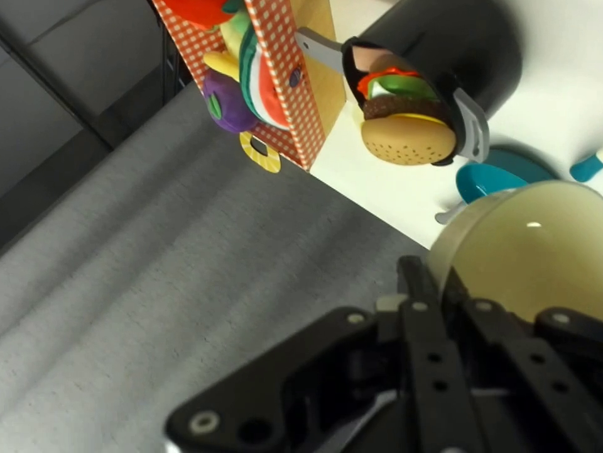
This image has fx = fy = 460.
measured depth of the point at (61, 309): 1.4 metres
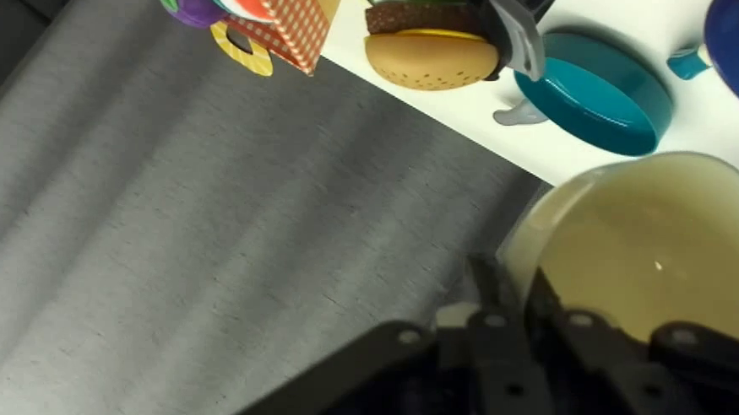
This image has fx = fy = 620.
measured depth of the point at (121, 139): 1.4 metres
